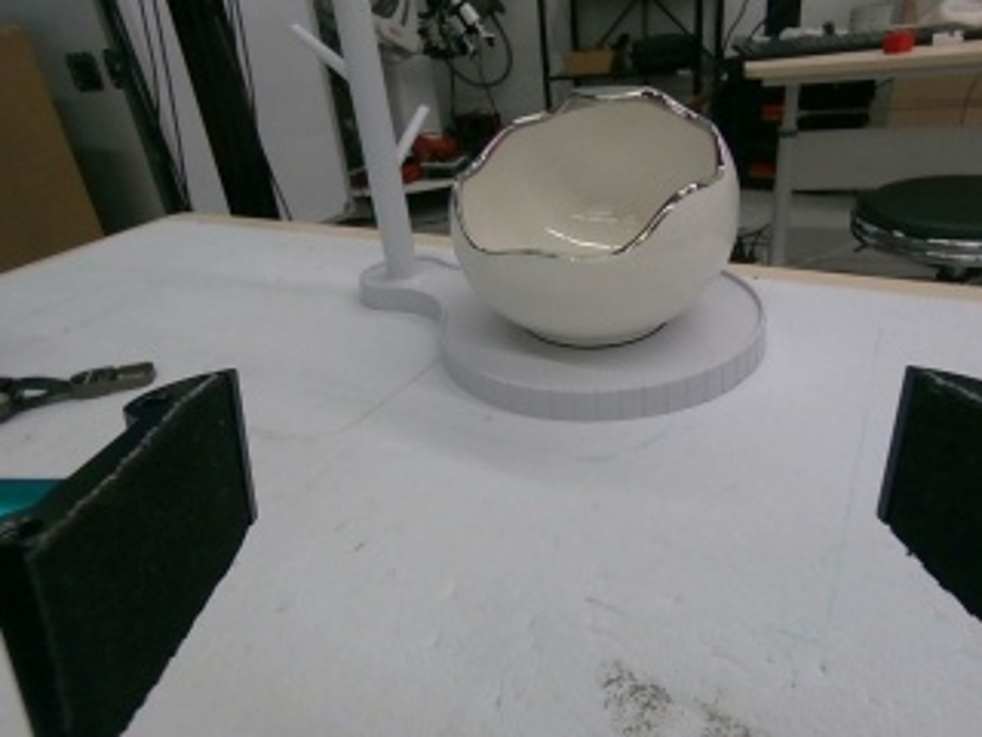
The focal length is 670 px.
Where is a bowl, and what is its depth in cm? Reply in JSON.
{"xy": [596, 191], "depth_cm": 34.8}
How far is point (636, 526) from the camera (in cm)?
23.0
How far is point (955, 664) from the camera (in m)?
0.17
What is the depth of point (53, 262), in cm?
60.8
